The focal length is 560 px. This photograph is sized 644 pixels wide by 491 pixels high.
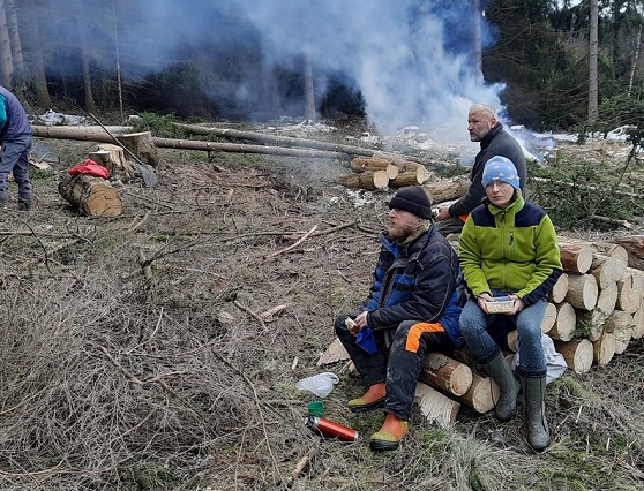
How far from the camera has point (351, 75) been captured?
20662mm

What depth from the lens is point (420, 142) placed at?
53.7 feet

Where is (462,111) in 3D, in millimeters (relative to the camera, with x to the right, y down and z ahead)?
(4702, -4504, 18422)

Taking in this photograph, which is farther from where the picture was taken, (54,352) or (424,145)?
(424,145)

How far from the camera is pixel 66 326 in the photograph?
3.36m

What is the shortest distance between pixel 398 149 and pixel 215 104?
33.4ft

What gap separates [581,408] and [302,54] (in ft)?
61.4

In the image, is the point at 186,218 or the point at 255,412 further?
the point at 186,218

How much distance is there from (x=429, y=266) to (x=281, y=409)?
1266 mm

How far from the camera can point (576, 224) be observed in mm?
7223

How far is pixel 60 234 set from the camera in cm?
515

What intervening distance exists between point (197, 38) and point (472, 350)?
1984 cm

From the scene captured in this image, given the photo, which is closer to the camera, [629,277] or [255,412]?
[255,412]

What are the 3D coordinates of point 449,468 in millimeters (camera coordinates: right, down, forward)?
(668, 1162, 2948)

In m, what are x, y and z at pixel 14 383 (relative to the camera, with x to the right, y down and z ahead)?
(-1.63, 0.73, 3.13)

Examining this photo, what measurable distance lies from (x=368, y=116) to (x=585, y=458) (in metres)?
18.9

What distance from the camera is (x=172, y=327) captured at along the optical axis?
3.82 m

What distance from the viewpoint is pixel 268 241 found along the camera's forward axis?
23.1 feet

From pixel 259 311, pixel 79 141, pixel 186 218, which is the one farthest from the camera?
pixel 79 141

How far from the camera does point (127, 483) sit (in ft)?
9.42

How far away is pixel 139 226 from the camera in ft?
21.8

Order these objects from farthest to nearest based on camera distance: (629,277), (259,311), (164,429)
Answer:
(259,311), (629,277), (164,429)

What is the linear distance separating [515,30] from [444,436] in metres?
21.4
